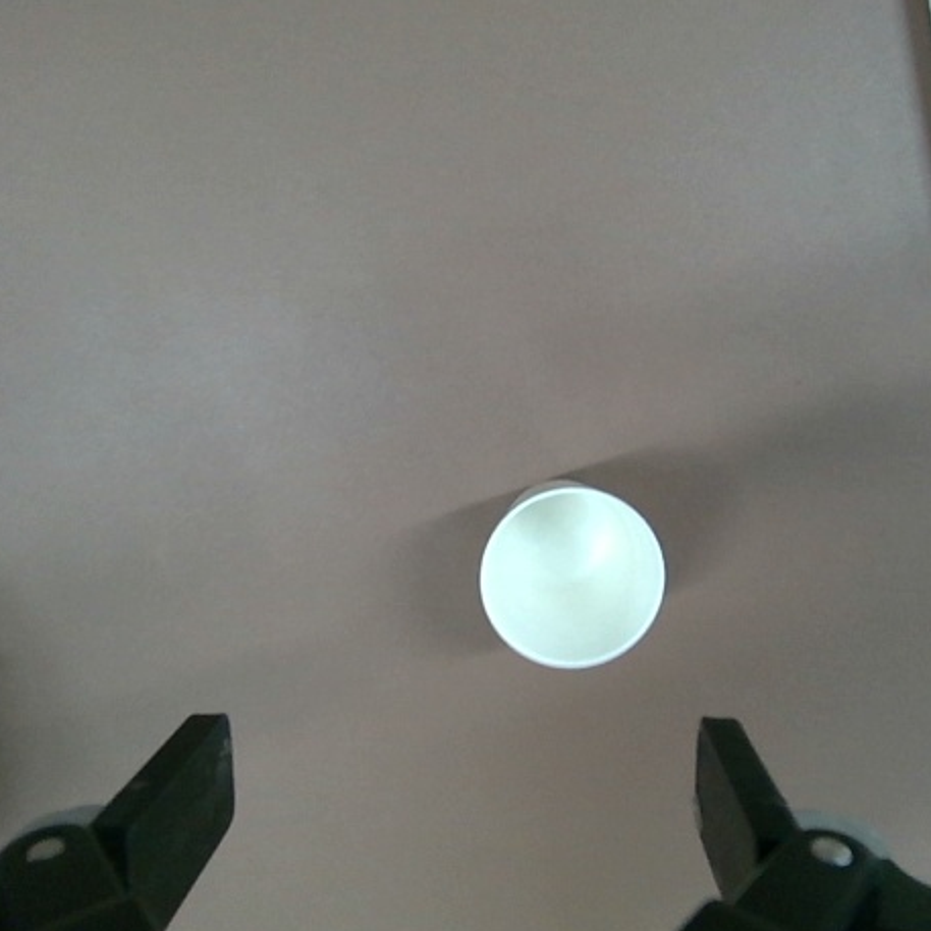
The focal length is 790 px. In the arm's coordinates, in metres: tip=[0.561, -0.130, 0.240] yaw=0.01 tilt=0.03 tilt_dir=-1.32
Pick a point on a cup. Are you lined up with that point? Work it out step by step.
Cup: pixel (571, 573)
Where the gripper would land: (487, 558)
Offset right in the image ≈ 0.041 m
Offset up in the image ≈ -0.023 m
Image right, in the arm's axes = (cos(yaw), sin(yaw)) = (cos(0.01), sin(0.01)) = (1.000, 0.010)
Image up, in the arm's axes = (-sin(yaw), cos(yaw)) = (-0.010, 1.000)
Move = offset right × image right + offset up × image up = 0.041 × (1.000, 0.010) + (-0.023) × (-0.010, 1.000) = (0.041, -0.023) m
New position = tip + move = (0.561, -0.130) + (0.041, -0.023) = (0.602, -0.153) m
Distance to move = √(0.041² + (-0.023)²) = 0.047 m
Lined up (within 0.02 m)? 0.047 ≥ 0.02, so no
